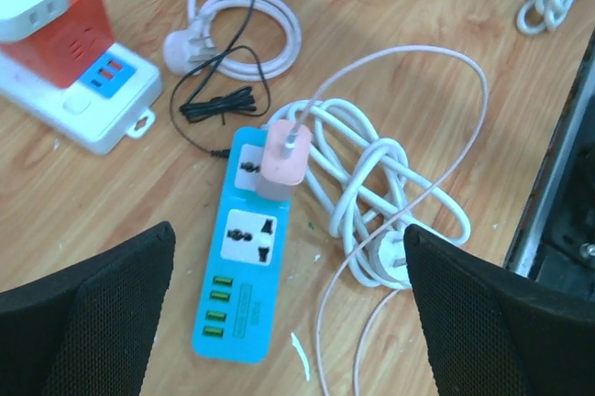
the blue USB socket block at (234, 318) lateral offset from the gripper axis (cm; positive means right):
-3.4
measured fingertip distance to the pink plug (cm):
9.9
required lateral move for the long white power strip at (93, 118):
left
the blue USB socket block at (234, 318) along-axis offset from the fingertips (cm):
1.2
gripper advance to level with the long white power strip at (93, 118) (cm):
13.1
